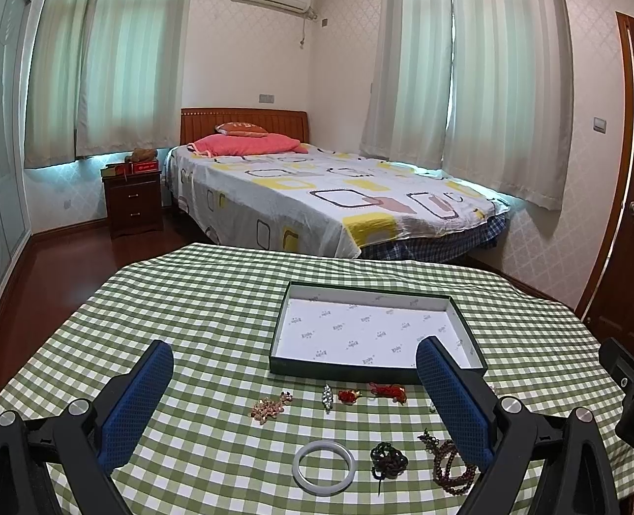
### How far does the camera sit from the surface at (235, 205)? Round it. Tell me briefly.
From where the picture was taken, the surface at (235, 205) is about 1.3 m away.

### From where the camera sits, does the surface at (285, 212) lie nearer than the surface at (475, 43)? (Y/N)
Y

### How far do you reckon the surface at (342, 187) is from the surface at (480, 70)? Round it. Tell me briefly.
The distance from the surface at (342, 187) to the surface at (480, 70) is 1.4 m.

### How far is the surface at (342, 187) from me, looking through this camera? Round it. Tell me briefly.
From the lens, the surface at (342, 187) is about 1.3 m away.

